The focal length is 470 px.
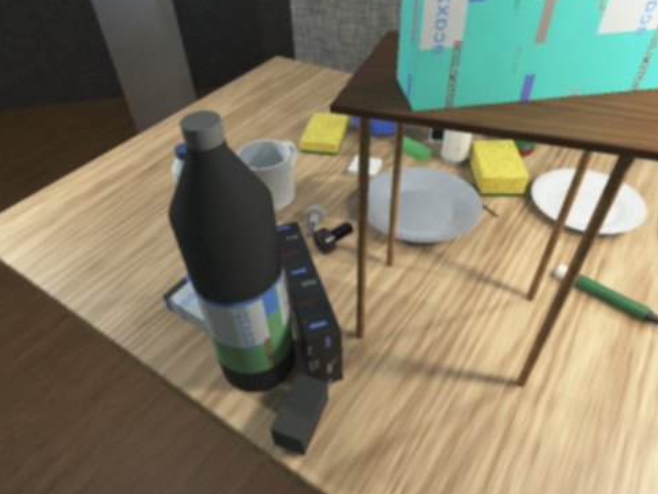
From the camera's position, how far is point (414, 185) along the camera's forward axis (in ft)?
2.558

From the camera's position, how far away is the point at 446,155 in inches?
32.08

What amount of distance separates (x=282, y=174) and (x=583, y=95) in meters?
0.453

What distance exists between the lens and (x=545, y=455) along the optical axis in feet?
1.532

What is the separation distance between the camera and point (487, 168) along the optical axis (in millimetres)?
751

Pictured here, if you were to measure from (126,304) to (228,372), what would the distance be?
8.13 inches

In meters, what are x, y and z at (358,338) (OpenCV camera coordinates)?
(0.036, 0.110, 0.571)

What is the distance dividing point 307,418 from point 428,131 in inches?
24.97

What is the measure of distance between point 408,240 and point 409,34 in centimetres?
36.3

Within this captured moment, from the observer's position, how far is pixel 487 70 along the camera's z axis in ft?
1.081

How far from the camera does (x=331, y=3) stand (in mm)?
1135

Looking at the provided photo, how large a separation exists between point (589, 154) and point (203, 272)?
37.5 cm

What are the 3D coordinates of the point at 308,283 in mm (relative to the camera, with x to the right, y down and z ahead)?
(-22, 40, 516)

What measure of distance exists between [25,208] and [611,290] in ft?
2.917

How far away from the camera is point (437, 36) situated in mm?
309

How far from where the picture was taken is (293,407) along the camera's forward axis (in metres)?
0.474

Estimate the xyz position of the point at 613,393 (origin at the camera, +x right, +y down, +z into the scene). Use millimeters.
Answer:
(304, 157, 511)

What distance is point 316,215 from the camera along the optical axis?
0.714 m
